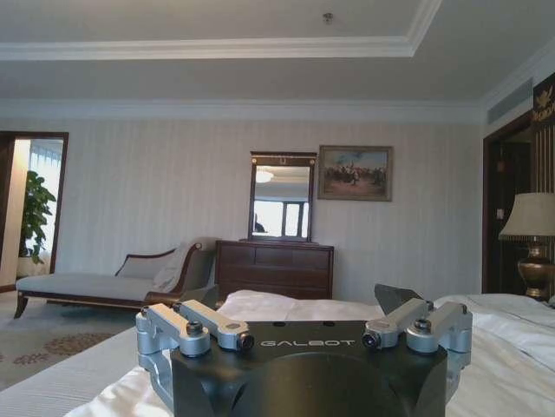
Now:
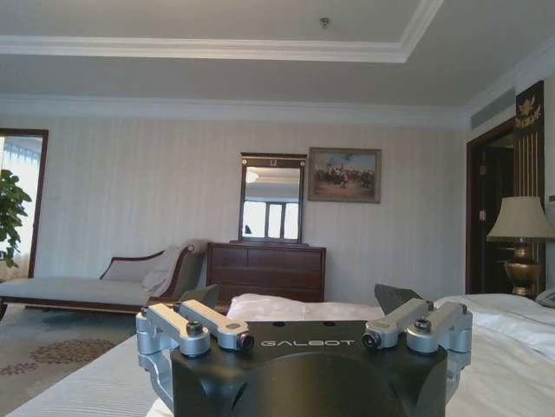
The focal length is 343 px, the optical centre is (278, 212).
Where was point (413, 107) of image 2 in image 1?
[426, 102]
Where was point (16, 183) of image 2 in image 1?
[42, 184]
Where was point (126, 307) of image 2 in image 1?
[136, 303]
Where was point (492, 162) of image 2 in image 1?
[510, 158]
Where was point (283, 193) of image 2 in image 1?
[293, 192]
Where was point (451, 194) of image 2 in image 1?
[467, 191]
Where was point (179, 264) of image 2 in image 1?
[187, 262]
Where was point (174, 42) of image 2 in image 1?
[182, 43]
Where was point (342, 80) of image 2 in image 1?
[350, 76]
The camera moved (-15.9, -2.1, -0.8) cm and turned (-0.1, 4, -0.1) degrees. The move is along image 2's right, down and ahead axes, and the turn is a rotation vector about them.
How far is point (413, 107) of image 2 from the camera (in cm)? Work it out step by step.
Same point in image 1: (426, 102)
Lens distortion: small
Corrected for the turn = (426, 102) rotated by (0.1, -4, 0.1) degrees = (399, 105)
Disparity in x = 399 - 413 = -14 px
Pixels from centre = 399 - 278 = 121 px
Depth = (focal length · move right - pixels from centre · move ahead) / disparity = (343 · (-15.9) - 121 · (-0.8)) / (-14) = (-5453.7 - (-96.8)) / (-14) = -5356.9 / (-14) = 382.6 cm
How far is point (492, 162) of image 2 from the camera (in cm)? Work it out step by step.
Same point in image 1: (510, 158)
Lens distortion: small
Corrected for the turn = (510, 158) rotated by (0.1, -4, 0.1) degrees = (477, 160)
Disparity in x = 477 - 492 = -15 px
Pixels from centre = 477 - 278 = 199 px
Depth = (focal length · move right - pixels from centre · move ahead) / disparity = (343 · (-15.9) - 199 · (-0.8)) / (-15) = (-5453.7 - (-159.2)) / (-15) = -5294.5 / (-15) = 353.0 cm
